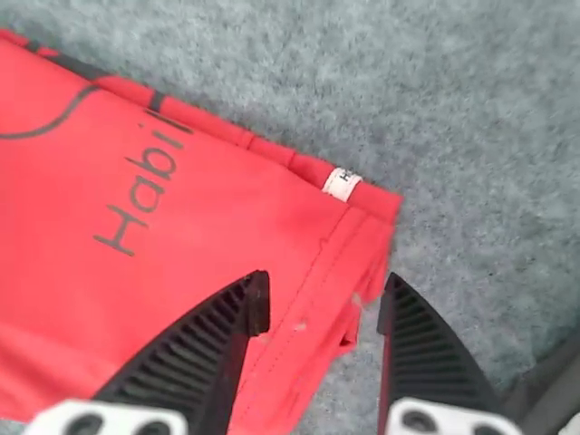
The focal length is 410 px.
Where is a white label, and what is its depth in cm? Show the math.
Location: (341, 183)
Endpoints: (335, 196), (348, 170)
Size in the image = sqrt((348 - 335)**2 + (196 - 170)**2) = 29 px
Physical size ~ 1.1 cm
Distance = focal length * physical size / size in the image = 410 * 1.1 / 29 = 15.6 cm
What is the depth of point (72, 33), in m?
0.15
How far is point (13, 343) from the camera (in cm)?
17.0
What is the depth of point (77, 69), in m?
0.15
